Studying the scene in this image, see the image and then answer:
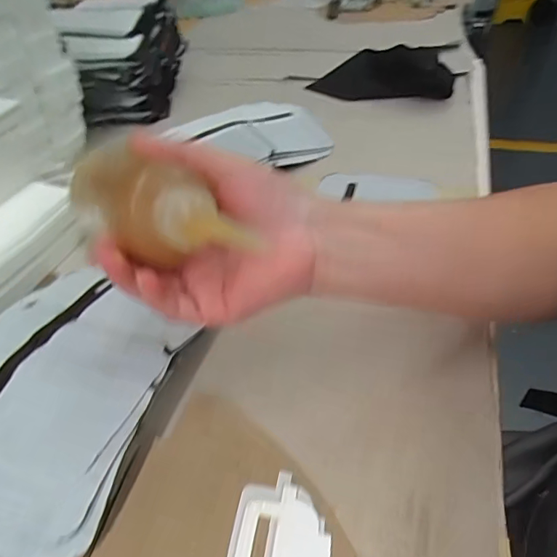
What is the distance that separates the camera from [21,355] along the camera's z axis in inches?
12.81

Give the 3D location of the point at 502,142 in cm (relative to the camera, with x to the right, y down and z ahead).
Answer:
(100.0, -60.8, 211.5)

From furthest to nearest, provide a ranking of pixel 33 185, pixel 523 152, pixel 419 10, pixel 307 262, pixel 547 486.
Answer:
1. pixel 523 152
2. pixel 419 10
3. pixel 33 185
4. pixel 547 486
5. pixel 307 262

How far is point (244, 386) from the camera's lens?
32.5 centimetres

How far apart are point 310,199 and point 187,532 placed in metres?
0.208

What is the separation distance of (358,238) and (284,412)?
12.7 centimetres

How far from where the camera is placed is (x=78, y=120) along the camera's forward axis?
24.33 inches

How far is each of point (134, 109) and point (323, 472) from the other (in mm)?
574

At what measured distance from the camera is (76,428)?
0.945 ft

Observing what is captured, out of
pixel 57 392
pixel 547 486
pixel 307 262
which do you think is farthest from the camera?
pixel 547 486

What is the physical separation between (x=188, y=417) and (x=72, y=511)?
3.28 inches

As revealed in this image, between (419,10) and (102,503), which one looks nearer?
(102,503)

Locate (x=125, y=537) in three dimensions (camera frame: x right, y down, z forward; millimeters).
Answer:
(-88, 148, 271)

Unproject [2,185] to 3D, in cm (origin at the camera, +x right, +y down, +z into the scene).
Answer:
(-26.6, -8.9, 45.8)

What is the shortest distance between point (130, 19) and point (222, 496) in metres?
0.658

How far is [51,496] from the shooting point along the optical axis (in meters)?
0.268

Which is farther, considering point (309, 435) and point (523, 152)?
point (523, 152)

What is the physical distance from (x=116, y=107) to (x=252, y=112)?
0.196m

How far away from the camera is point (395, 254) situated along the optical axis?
277mm

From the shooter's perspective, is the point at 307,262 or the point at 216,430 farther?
the point at 216,430

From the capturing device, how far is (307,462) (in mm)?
294

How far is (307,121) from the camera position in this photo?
0.656 meters

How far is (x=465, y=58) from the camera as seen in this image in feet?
2.726
